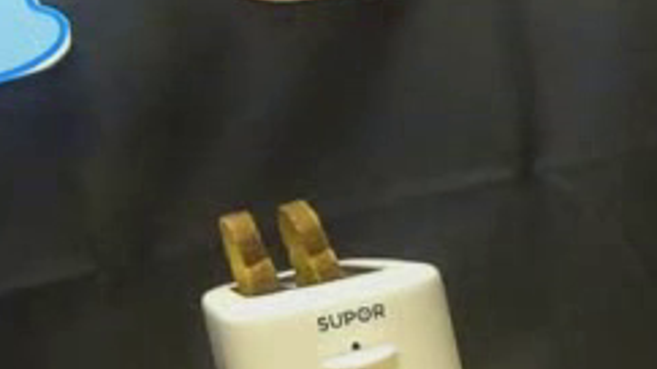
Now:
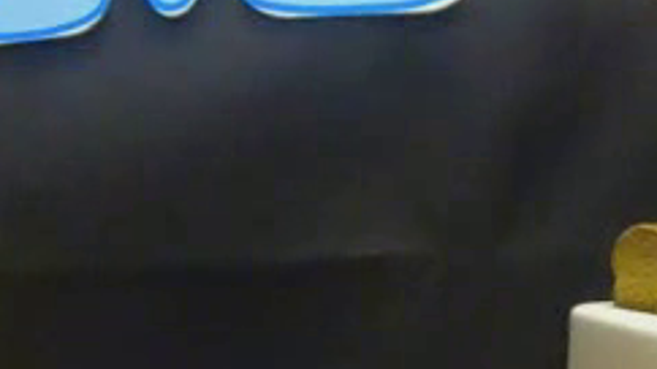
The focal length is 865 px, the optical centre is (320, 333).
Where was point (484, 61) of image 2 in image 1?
[114, 91]
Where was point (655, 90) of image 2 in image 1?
[271, 81]
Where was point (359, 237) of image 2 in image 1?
[31, 269]
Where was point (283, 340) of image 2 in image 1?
out of view
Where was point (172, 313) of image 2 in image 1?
out of view
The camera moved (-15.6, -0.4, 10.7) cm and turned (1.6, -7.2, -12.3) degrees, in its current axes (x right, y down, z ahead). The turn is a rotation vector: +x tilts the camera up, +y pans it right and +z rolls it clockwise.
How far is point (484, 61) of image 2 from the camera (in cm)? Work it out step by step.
Match in image 1: (114, 91)
Lens distortion: too large to triangulate
Estimated depth ≈ 55.8 cm
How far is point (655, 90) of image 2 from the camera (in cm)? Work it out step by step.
Match in image 1: (271, 81)
Lens distortion: too large to triangulate
Estimated depth ≈ 56.7 cm
